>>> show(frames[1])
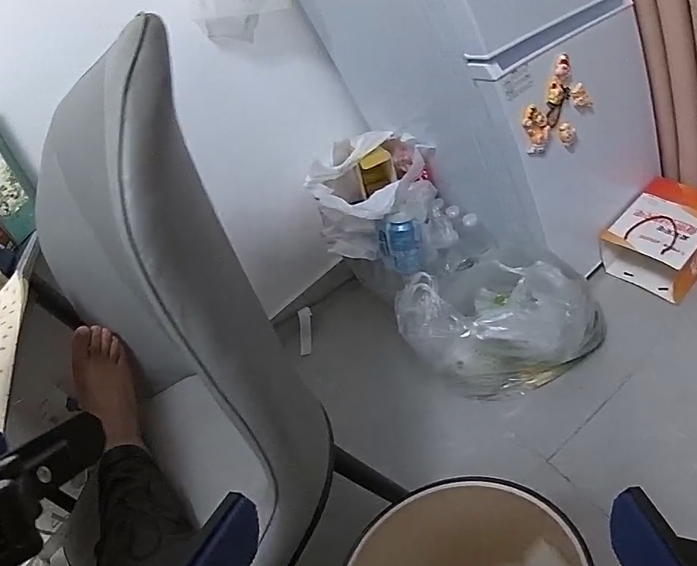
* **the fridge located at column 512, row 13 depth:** 66.4 centimetres
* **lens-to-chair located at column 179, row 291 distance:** 36.6 centimetres
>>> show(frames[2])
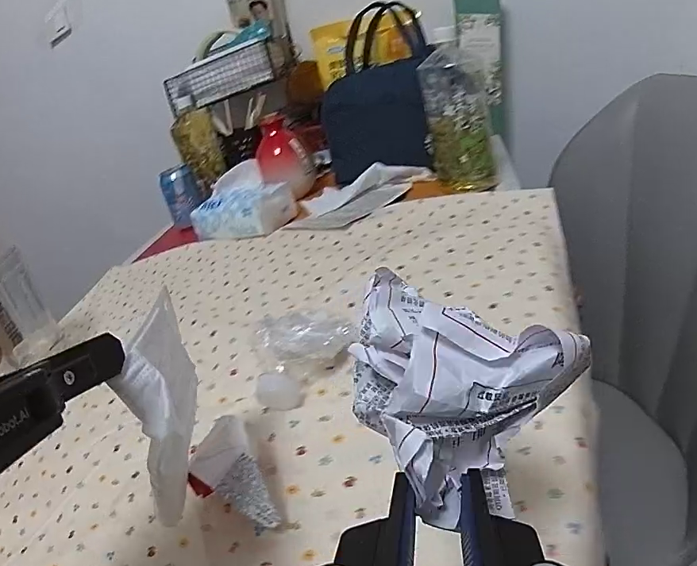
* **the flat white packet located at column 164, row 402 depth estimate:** 21.0 centimetres
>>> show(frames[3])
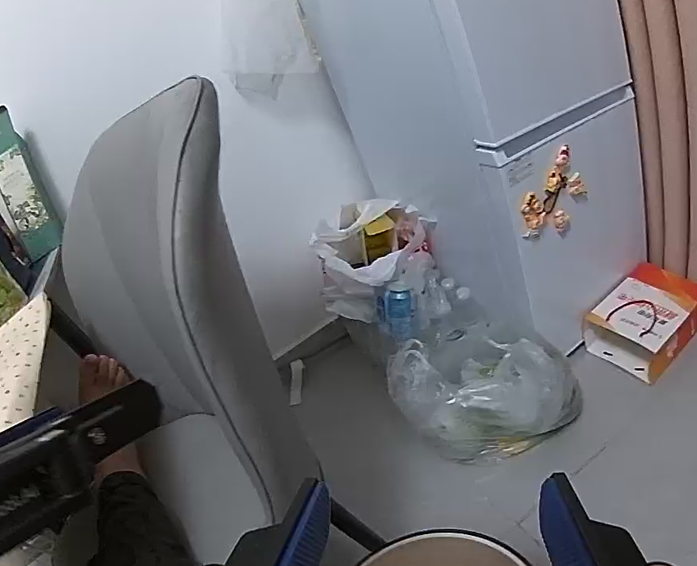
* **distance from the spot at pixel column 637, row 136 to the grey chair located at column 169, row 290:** 102.4 centimetres
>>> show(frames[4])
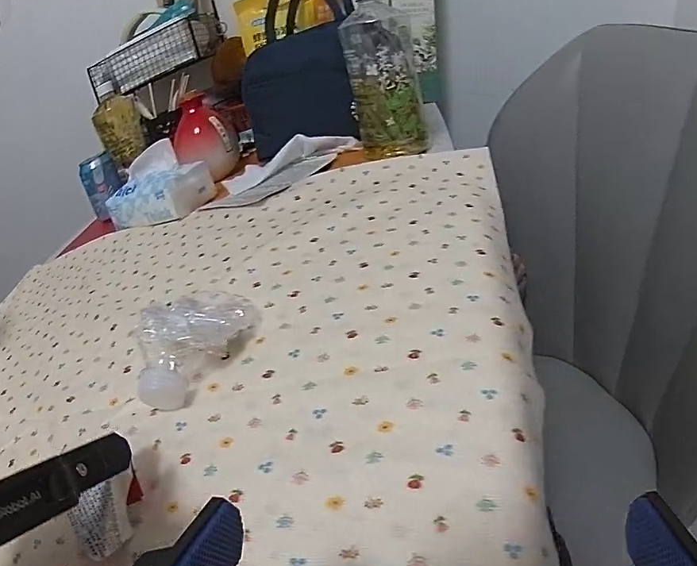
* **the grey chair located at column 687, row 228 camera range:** 40.9 centimetres
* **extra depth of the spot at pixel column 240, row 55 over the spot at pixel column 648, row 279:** 42.0 centimetres
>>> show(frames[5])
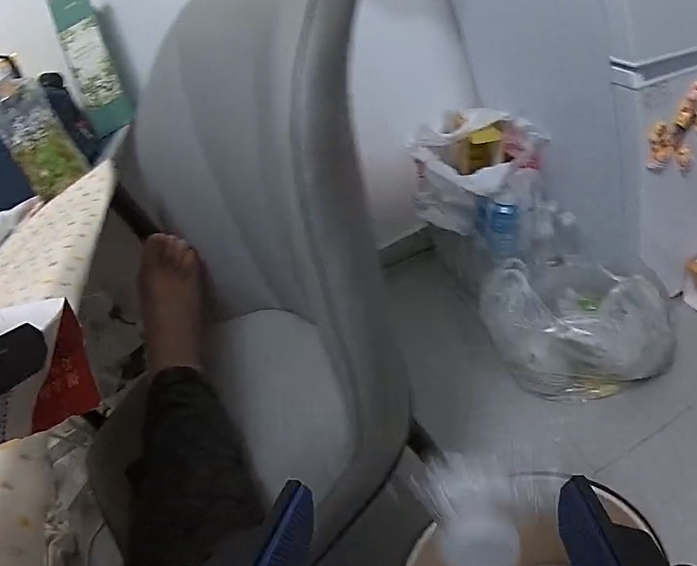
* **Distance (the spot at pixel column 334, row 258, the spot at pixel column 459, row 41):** 94.3 centimetres
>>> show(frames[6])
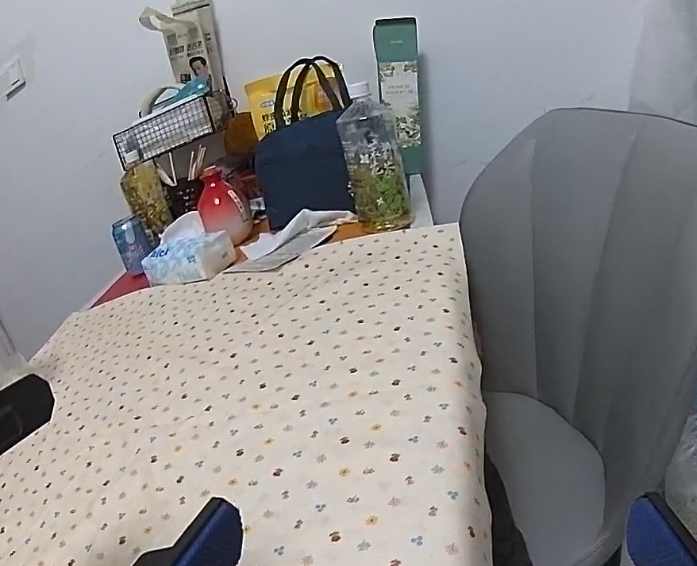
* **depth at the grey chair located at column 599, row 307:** 59.5 centimetres
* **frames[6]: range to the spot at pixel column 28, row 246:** 128.6 centimetres
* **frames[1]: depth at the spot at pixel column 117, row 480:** 51.1 centimetres
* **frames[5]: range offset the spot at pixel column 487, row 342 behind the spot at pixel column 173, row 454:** 61.2 centimetres
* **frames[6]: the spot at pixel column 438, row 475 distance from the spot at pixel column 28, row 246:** 147.5 centimetres
